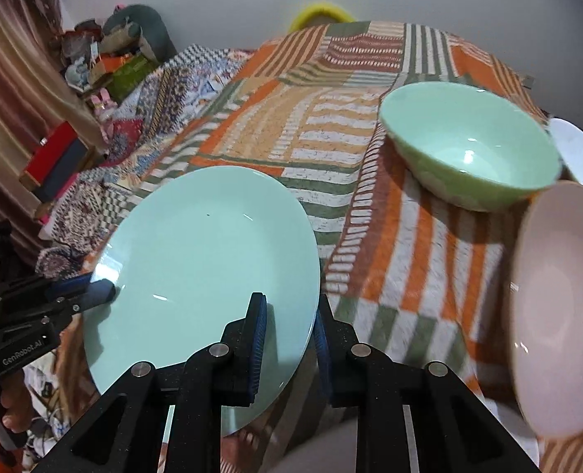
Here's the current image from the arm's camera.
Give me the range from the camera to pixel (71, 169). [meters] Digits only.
0.667

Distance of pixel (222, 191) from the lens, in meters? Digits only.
0.179

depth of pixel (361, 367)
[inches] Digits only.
2.7

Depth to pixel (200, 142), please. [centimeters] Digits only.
29.6

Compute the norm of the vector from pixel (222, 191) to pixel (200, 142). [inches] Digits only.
6.3

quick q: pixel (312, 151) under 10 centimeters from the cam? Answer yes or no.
no

